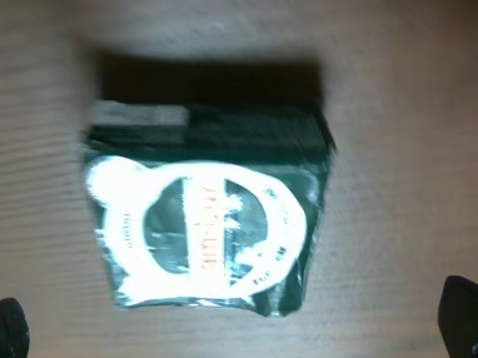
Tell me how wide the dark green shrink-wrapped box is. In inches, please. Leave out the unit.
2.3

